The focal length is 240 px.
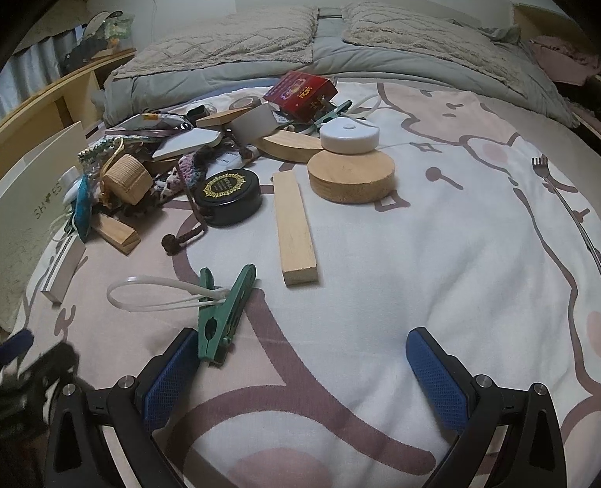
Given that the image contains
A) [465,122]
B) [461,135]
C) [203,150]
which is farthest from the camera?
[465,122]

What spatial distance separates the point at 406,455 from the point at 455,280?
0.293 ft

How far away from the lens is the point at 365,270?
0.120 metres

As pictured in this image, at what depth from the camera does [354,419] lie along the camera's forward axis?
73 mm

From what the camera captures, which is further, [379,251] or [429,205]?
[429,205]

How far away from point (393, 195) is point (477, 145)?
0.591ft

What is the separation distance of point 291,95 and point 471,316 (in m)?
0.268

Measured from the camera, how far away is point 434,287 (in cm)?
10.7

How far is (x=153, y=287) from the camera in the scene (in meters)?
0.125

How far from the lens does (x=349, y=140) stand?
0.569 ft

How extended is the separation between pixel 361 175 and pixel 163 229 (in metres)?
0.152

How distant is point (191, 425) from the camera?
0.073 metres

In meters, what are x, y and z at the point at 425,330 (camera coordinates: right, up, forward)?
(0.053, -0.036, 0.087)

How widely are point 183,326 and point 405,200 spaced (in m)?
0.158

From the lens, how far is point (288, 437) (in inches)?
2.78

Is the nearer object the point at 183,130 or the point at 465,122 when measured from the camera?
the point at 183,130

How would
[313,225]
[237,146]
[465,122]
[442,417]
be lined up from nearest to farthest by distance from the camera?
[442,417]
[313,225]
[237,146]
[465,122]

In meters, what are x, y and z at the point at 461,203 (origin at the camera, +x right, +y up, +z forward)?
(0.118, 0.032, 0.147)

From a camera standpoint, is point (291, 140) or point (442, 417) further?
point (291, 140)

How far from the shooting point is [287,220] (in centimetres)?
13.8

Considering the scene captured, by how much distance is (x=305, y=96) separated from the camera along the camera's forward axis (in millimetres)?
222

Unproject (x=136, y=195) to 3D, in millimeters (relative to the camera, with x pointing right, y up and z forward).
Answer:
(-128, 40, 154)

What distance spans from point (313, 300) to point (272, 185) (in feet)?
0.355
